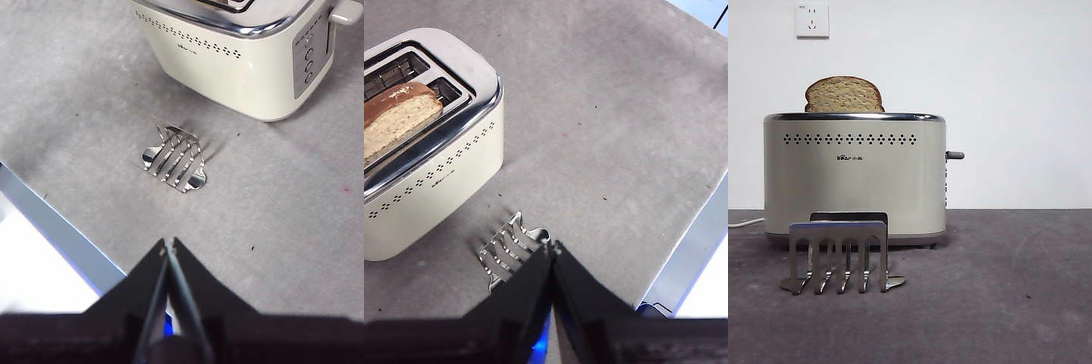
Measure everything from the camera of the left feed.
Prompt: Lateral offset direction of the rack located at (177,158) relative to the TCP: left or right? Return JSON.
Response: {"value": "right"}

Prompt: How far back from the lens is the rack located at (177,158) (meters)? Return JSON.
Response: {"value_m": 0.510}

